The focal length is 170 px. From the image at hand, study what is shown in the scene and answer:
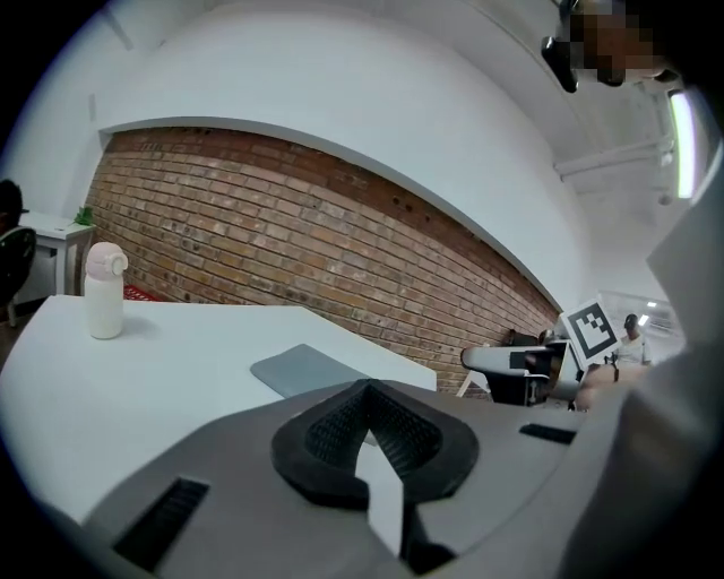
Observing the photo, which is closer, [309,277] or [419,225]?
[309,277]

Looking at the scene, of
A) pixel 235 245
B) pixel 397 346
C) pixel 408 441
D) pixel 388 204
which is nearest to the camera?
pixel 408 441

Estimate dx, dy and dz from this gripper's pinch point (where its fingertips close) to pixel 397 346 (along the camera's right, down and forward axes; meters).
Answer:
(0.169, 0.242, 0.760)

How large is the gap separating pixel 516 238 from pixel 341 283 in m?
1.11

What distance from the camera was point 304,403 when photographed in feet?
0.25

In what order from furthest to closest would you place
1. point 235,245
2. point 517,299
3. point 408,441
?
point 517,299 > point 235,245 > point 408,441

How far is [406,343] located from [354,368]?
0.57 m

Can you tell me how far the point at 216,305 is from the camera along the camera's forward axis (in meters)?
0.39

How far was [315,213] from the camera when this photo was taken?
0.69 meters

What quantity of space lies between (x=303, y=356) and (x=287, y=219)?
59.4 centimetres

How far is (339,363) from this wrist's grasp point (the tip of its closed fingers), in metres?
0.29

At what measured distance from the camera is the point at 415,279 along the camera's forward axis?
33.30 inches

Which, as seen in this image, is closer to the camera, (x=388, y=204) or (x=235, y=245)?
(x=235, y=245)

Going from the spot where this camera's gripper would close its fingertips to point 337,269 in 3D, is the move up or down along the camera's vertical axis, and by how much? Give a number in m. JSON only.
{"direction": "up", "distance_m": 0.148}

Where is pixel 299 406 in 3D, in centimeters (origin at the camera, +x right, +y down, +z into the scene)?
(-3.2, 5.7, 7.2)

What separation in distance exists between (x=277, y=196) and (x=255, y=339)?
0.63 meters

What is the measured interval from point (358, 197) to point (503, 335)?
141.7cm

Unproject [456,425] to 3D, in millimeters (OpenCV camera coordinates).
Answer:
(37, 54, 53)

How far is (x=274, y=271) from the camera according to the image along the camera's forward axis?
0.69m

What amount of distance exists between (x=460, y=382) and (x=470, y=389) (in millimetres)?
162

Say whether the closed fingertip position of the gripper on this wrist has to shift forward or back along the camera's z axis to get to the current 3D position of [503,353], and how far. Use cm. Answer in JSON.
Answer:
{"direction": "forward", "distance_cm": 4.4}

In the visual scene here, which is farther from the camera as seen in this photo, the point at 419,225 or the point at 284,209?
the point at 419,225

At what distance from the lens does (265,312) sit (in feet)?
1.65

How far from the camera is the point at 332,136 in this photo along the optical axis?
538mm

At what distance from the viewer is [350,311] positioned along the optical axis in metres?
0.79

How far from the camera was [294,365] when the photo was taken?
0.952 ft

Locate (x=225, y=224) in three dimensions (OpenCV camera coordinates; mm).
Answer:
(-611, -294, 605)
